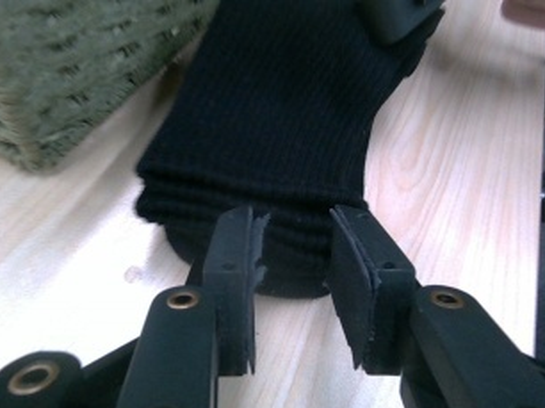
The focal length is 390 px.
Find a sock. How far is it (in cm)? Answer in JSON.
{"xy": [260, 141], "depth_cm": 12.0}
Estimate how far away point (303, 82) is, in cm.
14.5
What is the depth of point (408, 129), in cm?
20.7
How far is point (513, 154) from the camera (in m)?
0.216
